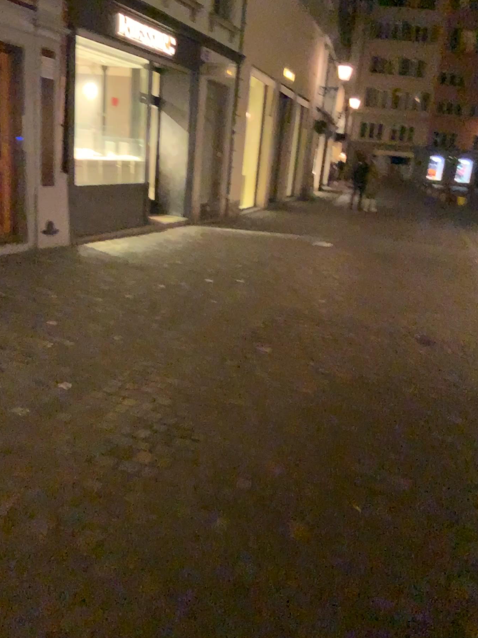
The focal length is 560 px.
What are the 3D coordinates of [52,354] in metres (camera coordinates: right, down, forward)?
(-1.28, 0.24, 3.85)

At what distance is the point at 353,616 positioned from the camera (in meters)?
1.81

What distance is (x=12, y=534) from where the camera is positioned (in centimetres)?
206

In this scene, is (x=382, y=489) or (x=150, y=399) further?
(x=150, y=399)

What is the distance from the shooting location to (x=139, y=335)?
4.42 m

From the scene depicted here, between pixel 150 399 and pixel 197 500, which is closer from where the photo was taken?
pixel 197 500

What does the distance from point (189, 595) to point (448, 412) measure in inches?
88.7

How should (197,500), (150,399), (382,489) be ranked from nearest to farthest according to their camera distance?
(197,500) < (382,489) < (150,399)

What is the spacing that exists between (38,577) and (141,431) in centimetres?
110

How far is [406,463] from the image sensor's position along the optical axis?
284 centimetres

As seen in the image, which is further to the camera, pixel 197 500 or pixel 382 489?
pixel 382 489

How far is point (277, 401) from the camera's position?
3.43m

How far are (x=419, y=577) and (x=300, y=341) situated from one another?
108 inches

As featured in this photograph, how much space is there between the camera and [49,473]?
97.3 inches

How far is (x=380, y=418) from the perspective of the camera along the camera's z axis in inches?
132

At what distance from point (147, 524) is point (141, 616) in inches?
18.2

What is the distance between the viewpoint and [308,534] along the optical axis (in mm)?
2208

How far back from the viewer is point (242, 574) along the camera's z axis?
1.95 metres

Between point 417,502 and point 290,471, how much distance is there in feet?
1.90

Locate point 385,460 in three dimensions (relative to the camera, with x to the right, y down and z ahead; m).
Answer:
(0.74, 0.71, 2.85)

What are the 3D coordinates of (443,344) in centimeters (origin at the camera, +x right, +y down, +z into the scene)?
(182, 22, 499)

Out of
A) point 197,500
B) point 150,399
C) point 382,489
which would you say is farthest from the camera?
point 150,399

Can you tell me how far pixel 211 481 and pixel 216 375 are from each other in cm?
132
